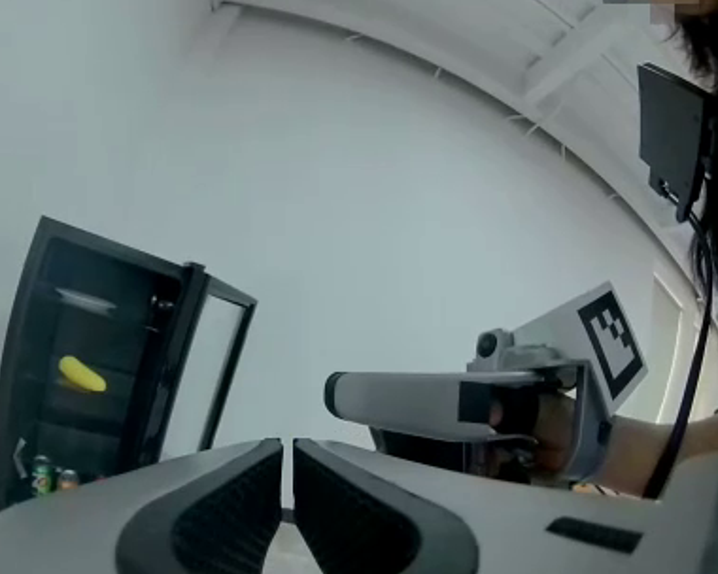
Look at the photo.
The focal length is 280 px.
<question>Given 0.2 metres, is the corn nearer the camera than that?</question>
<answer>No</answer>
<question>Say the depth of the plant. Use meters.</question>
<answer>Not in the image</answer>
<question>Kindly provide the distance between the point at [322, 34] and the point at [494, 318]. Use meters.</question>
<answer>1.98 metres</answer>
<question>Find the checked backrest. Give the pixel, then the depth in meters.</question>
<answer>Checked backrest not found</answer>
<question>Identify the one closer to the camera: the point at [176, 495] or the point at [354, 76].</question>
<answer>The point at [176, 495]</answer>
